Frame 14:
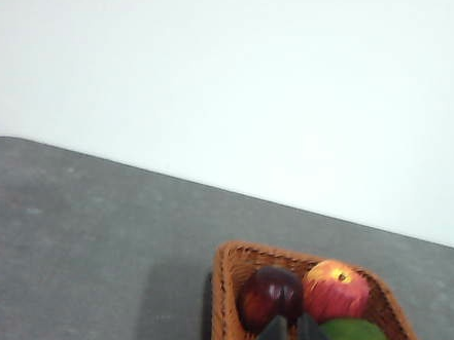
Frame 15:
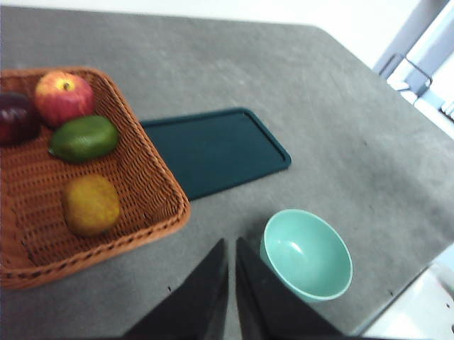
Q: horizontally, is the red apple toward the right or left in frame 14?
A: right
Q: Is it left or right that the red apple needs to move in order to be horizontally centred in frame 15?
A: right
